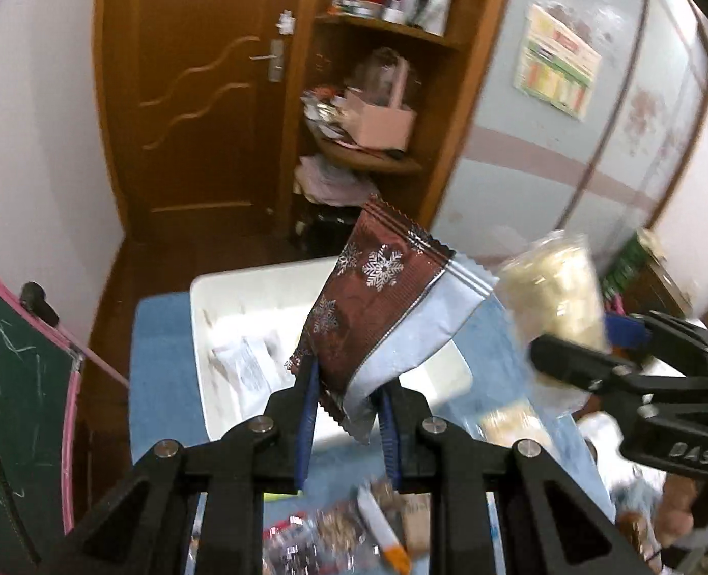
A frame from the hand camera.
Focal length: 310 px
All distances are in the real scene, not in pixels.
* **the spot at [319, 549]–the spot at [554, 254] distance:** 0.371 m.
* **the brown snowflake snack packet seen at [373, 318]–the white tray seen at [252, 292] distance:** 0.379 m.
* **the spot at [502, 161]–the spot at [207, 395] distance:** 1.031 m.
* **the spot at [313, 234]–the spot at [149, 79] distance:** 1.013 m.
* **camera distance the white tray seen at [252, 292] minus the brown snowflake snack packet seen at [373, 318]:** 0.345 m.
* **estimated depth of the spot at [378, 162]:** 0.888 m.
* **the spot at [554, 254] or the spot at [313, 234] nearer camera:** The spot at [554, 254].
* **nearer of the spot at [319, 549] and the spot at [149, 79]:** The spot at [319, 549].
